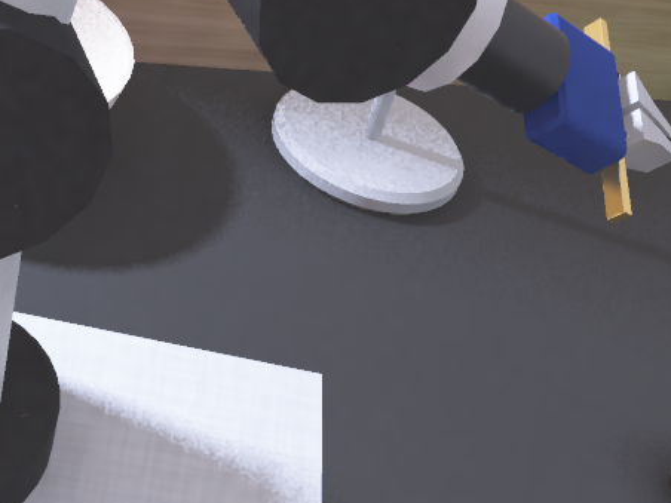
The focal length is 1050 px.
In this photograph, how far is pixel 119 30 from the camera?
633 mm

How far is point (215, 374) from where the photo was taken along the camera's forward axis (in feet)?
1.748

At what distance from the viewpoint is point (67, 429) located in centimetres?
48.1

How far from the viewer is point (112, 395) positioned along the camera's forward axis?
50.3 cm

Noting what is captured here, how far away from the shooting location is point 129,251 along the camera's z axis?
58.3 centimetres

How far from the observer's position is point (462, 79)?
0.454m

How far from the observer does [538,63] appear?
45.0cm

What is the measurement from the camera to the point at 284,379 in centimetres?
54.4

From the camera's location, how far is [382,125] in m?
0.700
